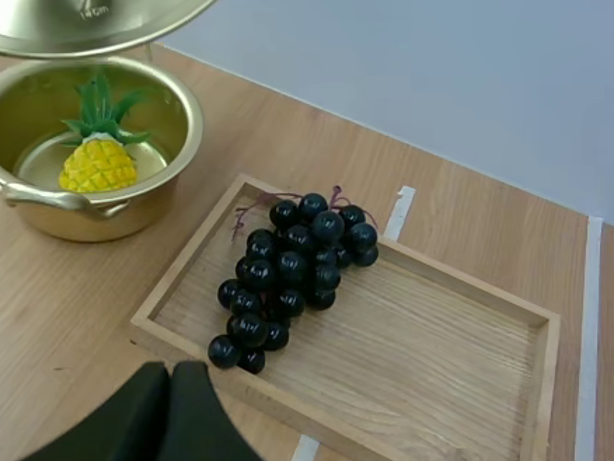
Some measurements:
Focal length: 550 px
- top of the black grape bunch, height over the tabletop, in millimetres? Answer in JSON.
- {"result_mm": 68}
